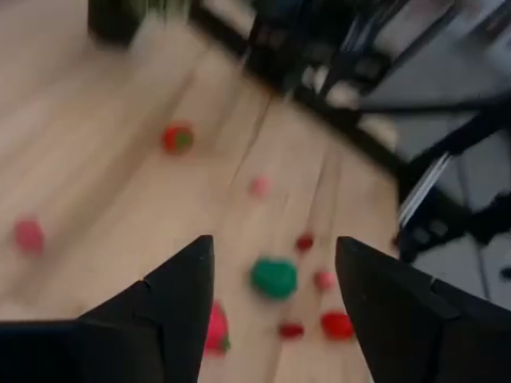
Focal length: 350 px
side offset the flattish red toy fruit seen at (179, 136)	0.097 m to the left
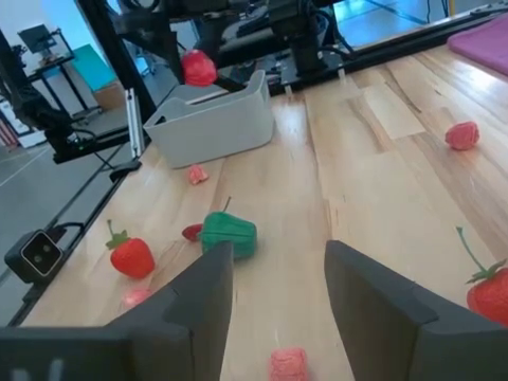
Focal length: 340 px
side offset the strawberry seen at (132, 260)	0.133 m to the left
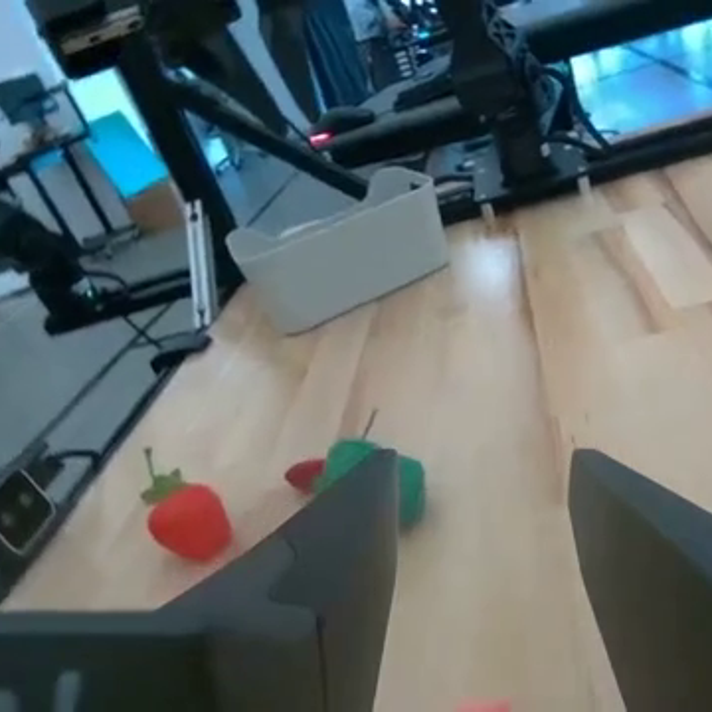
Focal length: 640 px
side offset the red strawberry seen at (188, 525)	0.144 m to the left
